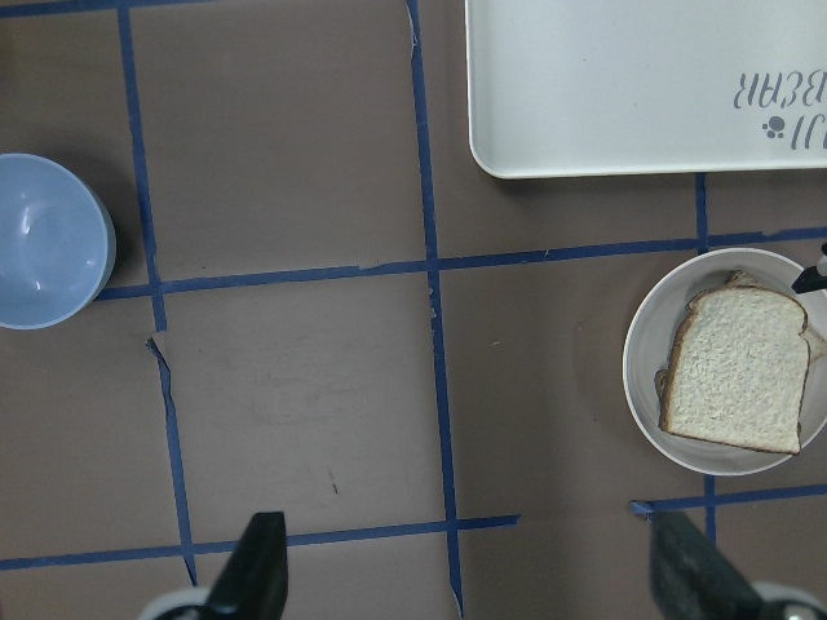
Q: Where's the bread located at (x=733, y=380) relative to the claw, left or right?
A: right
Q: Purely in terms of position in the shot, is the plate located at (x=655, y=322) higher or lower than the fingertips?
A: higher
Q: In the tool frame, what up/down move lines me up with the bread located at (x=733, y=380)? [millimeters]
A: down: 39 mm
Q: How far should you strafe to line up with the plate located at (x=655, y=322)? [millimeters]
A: right: 195 mm
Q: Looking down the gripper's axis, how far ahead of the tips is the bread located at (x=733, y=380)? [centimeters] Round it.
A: about 34 cm
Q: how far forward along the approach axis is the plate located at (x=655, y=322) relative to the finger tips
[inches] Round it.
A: about 15 in
